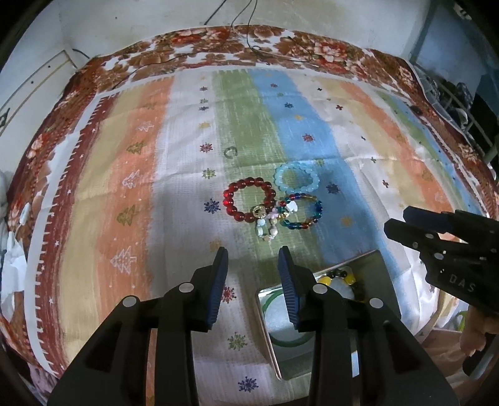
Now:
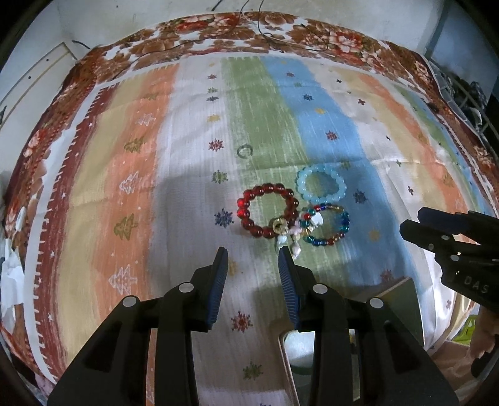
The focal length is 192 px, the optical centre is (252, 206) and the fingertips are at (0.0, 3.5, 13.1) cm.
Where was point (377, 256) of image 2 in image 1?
[350, 239]
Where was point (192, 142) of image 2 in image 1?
[186, 146]
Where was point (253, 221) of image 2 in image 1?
[236, 208]
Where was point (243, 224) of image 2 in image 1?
[228, 211]
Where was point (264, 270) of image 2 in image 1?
[245, 249]
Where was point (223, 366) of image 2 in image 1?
[210, 336]
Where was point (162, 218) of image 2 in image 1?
[160, 207]
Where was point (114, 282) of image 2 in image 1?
[115, 262]
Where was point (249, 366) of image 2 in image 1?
[233, 336]
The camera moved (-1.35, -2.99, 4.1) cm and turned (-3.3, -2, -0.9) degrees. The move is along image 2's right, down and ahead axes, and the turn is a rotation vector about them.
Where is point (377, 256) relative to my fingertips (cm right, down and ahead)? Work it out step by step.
Same point in image 1: (350, 239)
Lens distortion: too large to triangulate
Depth: about 21.1 cm
Right of the camera: about 16.6 cm
Down from the camera: about 6.7 cm
From the fingertips = (right, down, depth) - fingertips = (16.6, 6.7, 21.1) - (0.0, 3.5, 13.1) = (16.6, 3.2, 8.0) cm
Between the fingers? no
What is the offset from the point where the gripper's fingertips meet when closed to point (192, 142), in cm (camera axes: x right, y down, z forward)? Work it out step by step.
Same point in image 1: (186, 146)
Lens distortion: small
Without the rotation = (186, 146) rotated by (3.3, 2, 0.9) degrees = (193, 133)
Disparity in y = 133 - 142 = -9 px, too small to triangulate
Depth: about 26.9 cm
Right of the camera: about -9.1 cm
Down from the camera: about -9.6 cm
From the fingertips = (right, down, depth) - fingertips = (-9.1, -9.6, 26.9) - (0.0, 3.5, 13.1) = (-9.1, -13.1, 13.8) cm
Between the fingers? no
